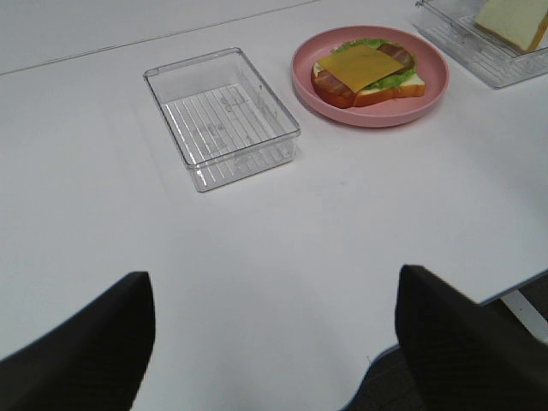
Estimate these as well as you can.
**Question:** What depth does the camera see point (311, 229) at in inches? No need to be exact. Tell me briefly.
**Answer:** 17 in, roughly.

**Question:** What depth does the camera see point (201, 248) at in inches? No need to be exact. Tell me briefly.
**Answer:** 17 in, roughly.

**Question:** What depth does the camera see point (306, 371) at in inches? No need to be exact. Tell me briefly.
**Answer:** 14 in, roughly.

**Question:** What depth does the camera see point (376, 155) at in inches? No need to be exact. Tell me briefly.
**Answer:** 20 in, roughly.

